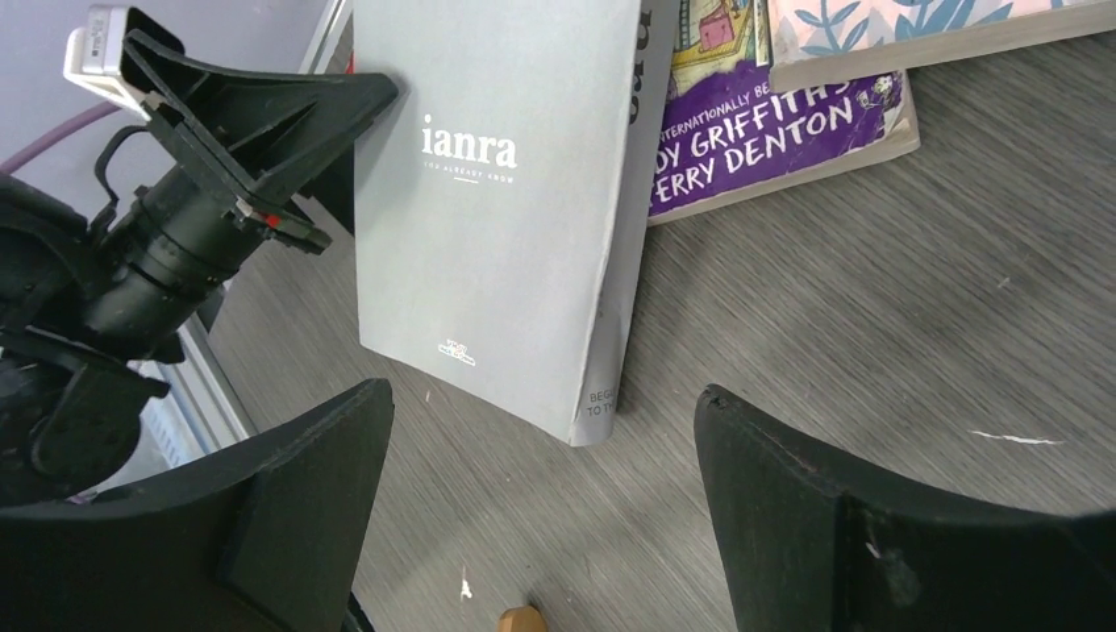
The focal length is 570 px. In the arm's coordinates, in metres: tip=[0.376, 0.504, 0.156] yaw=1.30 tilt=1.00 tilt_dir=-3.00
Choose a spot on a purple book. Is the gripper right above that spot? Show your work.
Purple book: at (753, 141)
Where the gripper would land: (697, 363)
Error right in the image: about 0.032 m
Error up in the image: about 0.090 m
Image right, in the arm's axes = (cos(yaw), sin(yaw)) = (cos(1.30), sin(1.30)) = (0.267, 0.964)
Image up, in the arm's axes = (-sin(yaw), cos(yaw)) = (-0.964, 0.267)
Move = error right * image right + error up * image up = 0.032 * (0.267, 0.964) + 0.090 * (-0.964, 0.267) = (-0.078, 0.055) m
Goal = tip + move = (0.376, 0.504) + (-0.078, 0.055) = (0.298, 0.559) m
Distance to move = sqrt((-0.078)^2 + 0.055^2) = 0.095 m
Lined up (within 0.02 m)? 0.095 >= 0.02, so no
